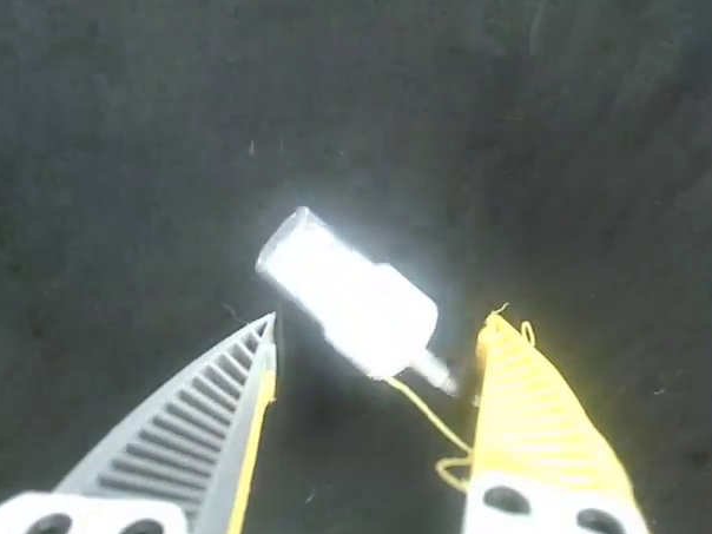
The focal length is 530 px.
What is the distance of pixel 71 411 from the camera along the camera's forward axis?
0.481ft

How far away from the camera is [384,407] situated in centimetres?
15.3

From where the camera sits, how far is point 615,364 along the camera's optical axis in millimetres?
153

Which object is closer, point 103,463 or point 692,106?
point 103,463

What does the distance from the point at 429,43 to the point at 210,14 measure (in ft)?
0.150

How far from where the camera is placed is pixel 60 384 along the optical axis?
0.468 ft

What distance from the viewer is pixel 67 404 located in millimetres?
146

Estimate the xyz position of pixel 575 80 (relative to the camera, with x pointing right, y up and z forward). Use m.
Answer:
(0.048, 0.041, 0.119)

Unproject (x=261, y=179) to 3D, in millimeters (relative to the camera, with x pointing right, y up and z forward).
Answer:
(-22, 20, 123)

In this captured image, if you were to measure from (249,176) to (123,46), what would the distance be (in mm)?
37

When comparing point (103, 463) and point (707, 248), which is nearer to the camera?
point (103, 463)

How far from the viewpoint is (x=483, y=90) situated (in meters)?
0.119

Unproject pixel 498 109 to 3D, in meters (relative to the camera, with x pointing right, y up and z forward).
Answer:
(0.032, 0.035, 0.121)

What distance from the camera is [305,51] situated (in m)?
0.112

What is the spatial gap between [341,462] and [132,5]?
5.10 inches

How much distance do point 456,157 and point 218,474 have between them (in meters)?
0.083

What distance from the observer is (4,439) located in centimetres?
14.9

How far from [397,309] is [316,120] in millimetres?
45

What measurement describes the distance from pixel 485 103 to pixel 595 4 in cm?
2.9

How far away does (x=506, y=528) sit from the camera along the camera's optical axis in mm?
73

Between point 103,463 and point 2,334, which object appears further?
point 2,334
